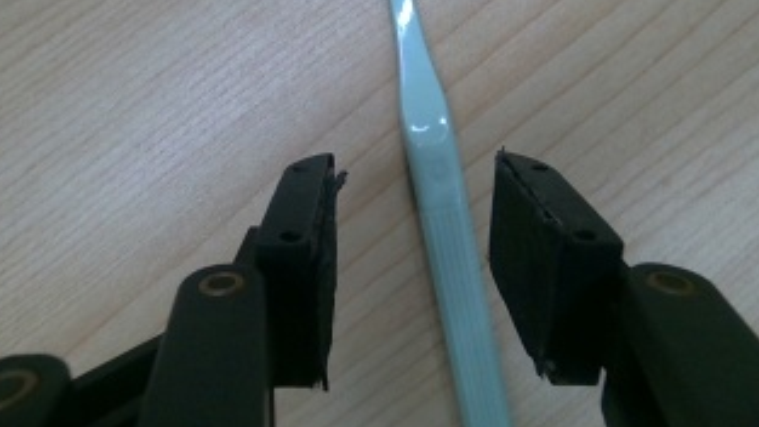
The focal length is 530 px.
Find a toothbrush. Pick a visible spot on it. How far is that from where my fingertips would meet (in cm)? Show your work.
Where the fingertips would meet: pixel (406, 202), depth ≈ 11.4 cm
Toothbrush: pixel (418, 95), depth ≈ 13.3 cm
Ahead = object depth - fingertip depth = 13.3 - 11.4 = 1.9 cm
Right of the fingertips ≈ 0.5 cm
Down from the fingertips ≈ -2.6 cm
Straight-line distance = √(ahead² + right² + down²) = √(1.9² + 0.5² + (-2.6)²) = 3.3 cm
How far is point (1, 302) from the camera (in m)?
0.146
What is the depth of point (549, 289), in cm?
7.7
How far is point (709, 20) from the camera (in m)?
0.134
